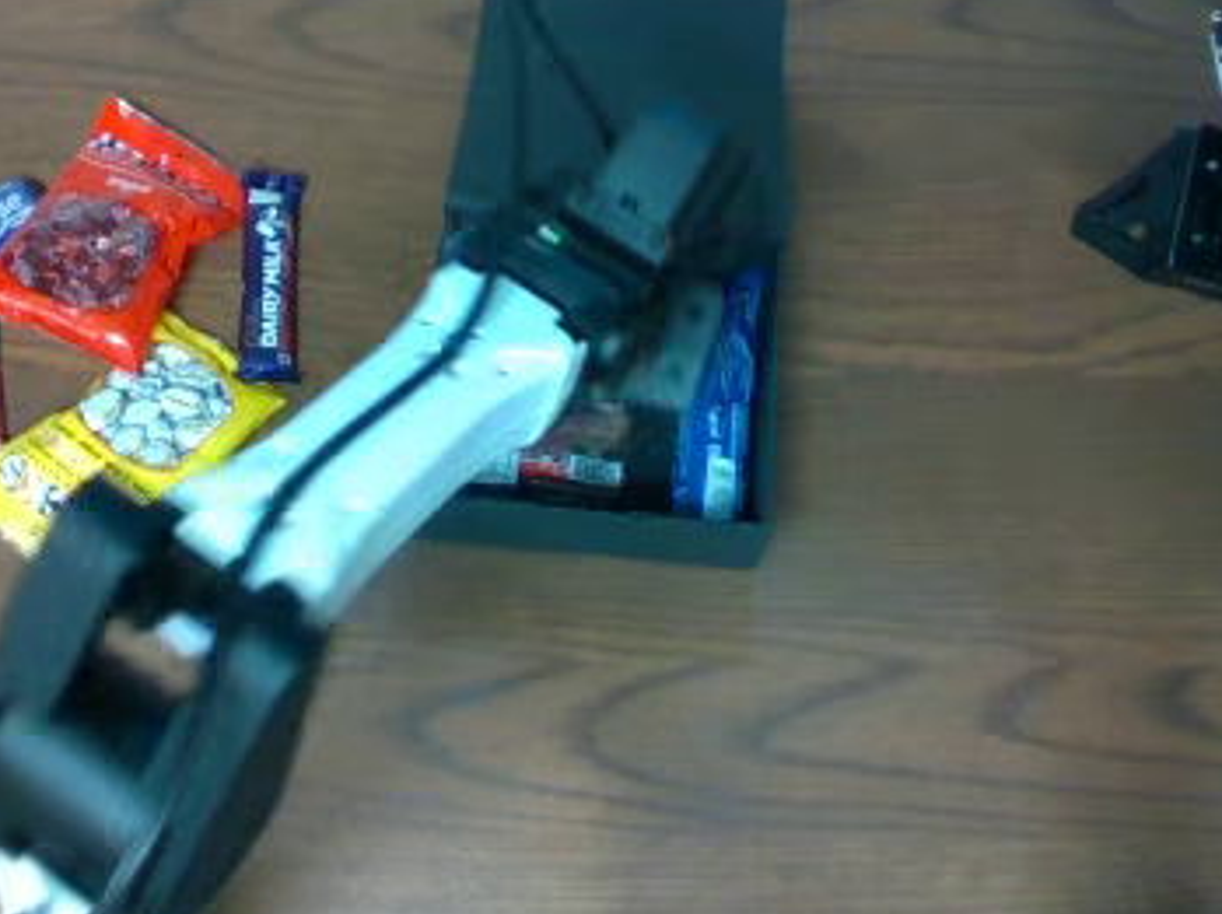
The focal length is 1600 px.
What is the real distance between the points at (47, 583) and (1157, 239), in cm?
48.8
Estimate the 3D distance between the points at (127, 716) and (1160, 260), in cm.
47.3
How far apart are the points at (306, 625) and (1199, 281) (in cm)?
45.1
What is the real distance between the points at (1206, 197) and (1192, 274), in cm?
3.4
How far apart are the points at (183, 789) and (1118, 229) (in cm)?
54.7
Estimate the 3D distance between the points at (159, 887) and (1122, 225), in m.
0.562
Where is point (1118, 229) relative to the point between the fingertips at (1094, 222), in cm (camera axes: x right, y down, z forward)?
1.0, 0.4, -0.7
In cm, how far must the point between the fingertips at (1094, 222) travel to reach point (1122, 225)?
1.4
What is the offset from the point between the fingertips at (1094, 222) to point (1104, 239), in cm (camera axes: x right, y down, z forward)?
-0.4, 1.3, -2.8
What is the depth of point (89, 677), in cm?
50.9
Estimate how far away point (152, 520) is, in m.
0.482
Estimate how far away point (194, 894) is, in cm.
50.7
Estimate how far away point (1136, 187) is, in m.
0.755
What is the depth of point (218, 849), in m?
0.500
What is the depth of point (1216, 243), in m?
0.703
